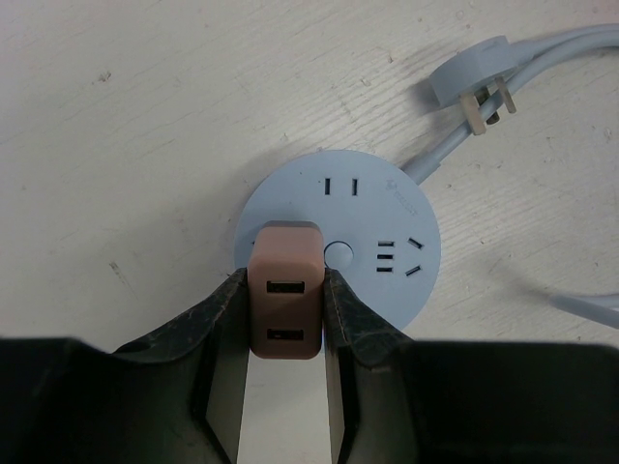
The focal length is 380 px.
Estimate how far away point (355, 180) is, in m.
0.178
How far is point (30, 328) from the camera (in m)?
0.213
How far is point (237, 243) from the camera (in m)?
0.184
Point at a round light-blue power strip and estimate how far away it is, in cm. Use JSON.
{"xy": [374, 217], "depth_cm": 18.0}
